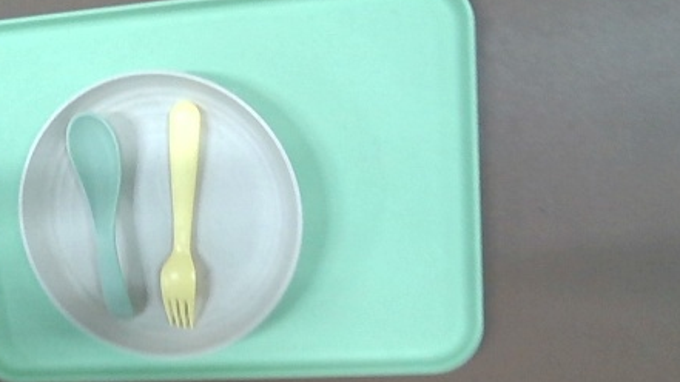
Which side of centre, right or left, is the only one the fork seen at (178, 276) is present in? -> Left
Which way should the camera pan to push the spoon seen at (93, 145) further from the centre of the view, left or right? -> Right
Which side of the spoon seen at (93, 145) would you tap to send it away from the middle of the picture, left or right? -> Right
